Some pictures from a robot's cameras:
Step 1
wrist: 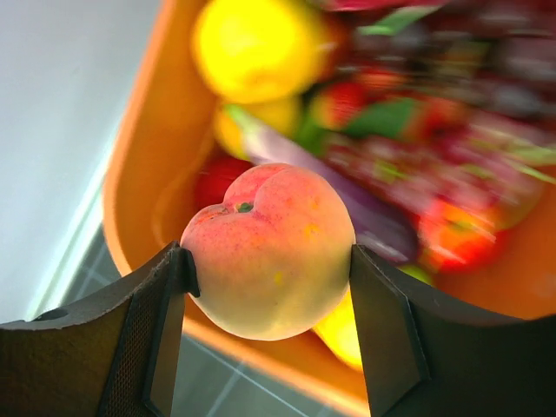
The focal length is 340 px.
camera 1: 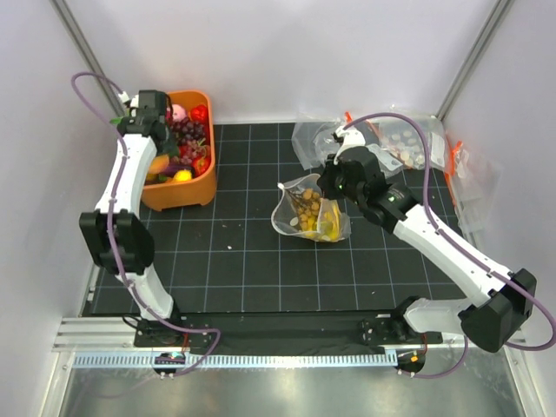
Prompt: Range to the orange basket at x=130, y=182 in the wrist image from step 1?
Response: Around 21.5 cm

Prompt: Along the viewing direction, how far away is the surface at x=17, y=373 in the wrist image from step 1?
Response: Around 5.0 cm

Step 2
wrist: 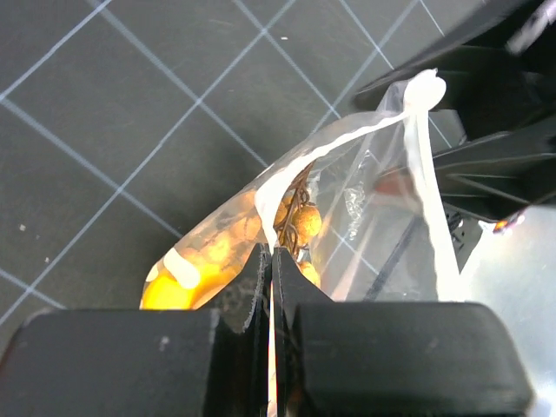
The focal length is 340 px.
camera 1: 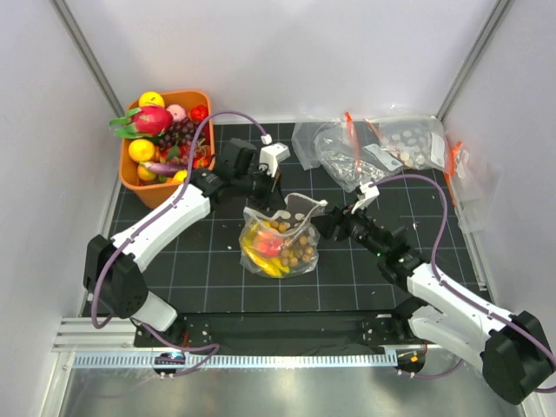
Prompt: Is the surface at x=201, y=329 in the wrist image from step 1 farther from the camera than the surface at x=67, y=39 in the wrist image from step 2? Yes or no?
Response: No

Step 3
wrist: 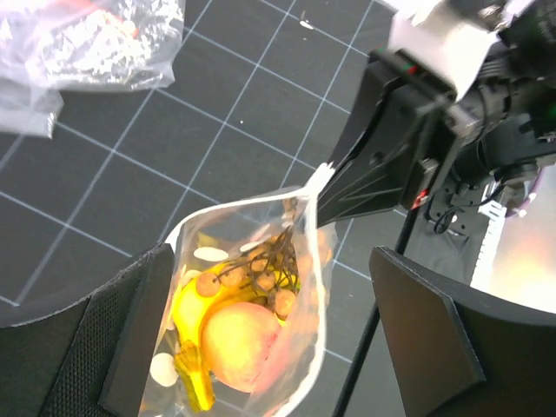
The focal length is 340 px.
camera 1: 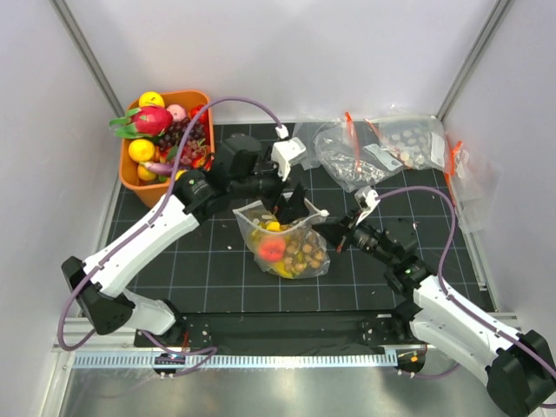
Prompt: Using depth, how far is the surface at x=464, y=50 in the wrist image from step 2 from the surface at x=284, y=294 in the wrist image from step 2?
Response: Around 17.8 cm

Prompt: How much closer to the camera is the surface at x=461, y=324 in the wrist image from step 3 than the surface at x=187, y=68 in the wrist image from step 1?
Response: 14.2 cm

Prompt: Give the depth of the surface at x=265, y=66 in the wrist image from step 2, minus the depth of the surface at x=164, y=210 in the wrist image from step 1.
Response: 9.6 cm

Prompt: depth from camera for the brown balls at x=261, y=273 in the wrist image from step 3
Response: Around 31.5 cm

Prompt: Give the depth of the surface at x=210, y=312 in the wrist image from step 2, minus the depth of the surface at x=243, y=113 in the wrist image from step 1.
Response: -19.3 cm

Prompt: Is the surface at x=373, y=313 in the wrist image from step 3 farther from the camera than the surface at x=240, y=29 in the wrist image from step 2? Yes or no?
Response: Yes

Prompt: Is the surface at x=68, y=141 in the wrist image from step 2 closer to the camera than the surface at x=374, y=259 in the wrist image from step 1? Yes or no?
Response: No

